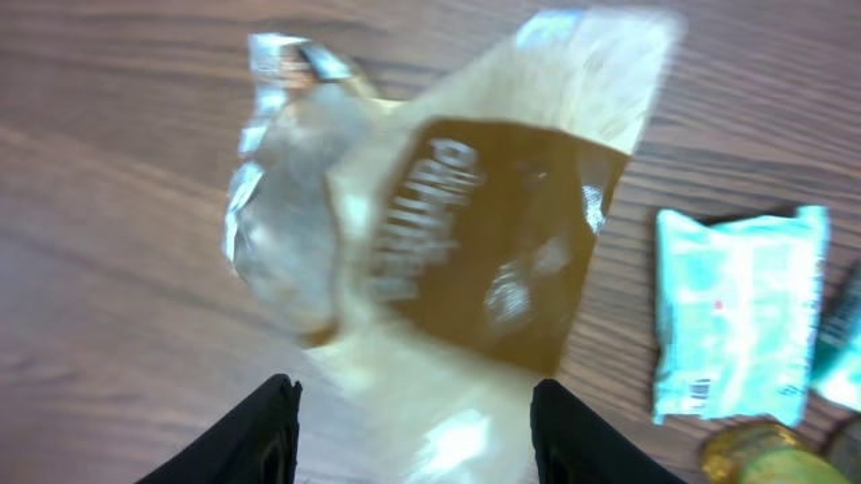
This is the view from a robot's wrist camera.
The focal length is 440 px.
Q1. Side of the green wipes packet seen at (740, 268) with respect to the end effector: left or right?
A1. Right.

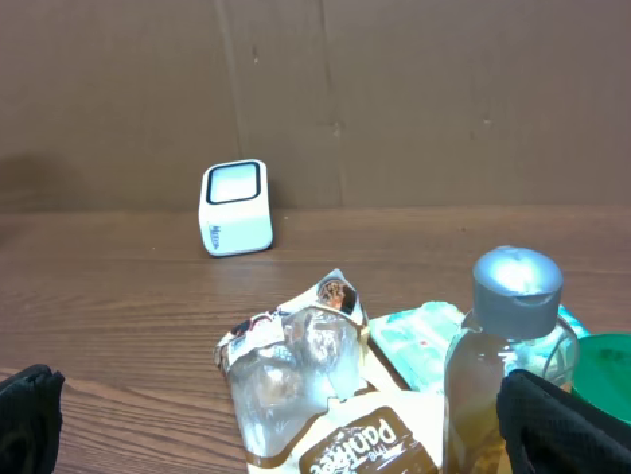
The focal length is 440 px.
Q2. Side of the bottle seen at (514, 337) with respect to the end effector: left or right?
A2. Right.

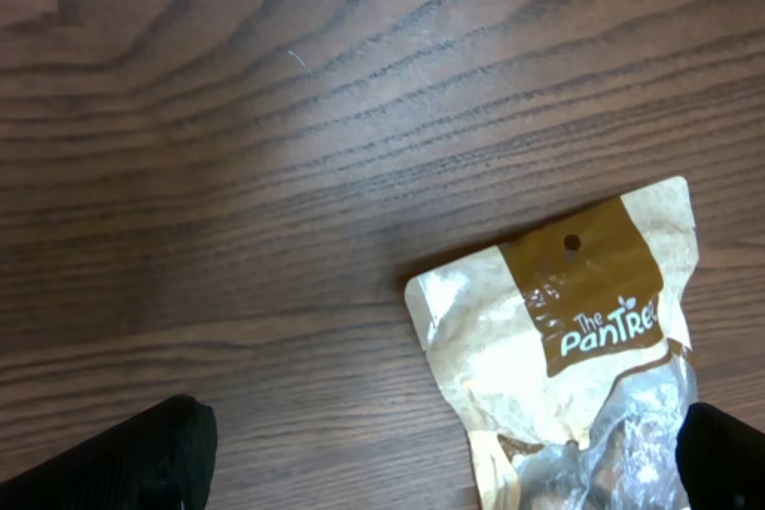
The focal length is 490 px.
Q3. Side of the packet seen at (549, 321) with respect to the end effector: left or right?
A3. Right.

